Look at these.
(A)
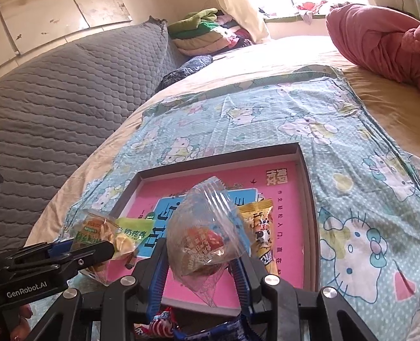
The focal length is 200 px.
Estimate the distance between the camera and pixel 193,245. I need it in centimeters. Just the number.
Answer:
9.2
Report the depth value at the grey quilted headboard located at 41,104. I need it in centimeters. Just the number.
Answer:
54.2
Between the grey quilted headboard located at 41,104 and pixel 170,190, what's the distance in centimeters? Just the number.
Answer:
70.4
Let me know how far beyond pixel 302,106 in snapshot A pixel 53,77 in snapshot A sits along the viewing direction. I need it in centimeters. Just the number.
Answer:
19.2
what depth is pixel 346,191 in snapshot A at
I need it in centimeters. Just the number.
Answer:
20.7
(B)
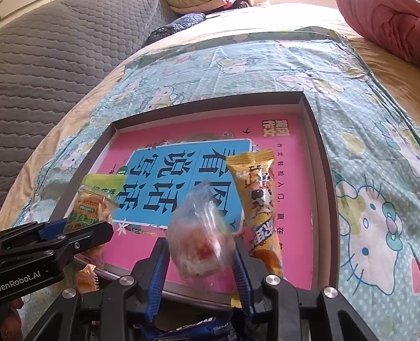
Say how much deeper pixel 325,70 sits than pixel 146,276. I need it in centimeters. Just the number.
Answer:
21.8
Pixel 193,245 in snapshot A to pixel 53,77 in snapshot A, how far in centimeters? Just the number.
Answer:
95.5
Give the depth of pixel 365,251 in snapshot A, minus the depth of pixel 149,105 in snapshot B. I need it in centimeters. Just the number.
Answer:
-22.1
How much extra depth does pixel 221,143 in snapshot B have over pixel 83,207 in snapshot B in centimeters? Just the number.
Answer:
7.4
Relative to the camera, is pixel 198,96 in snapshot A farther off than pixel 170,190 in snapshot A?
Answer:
yes
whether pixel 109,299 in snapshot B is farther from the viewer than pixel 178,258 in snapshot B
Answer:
no
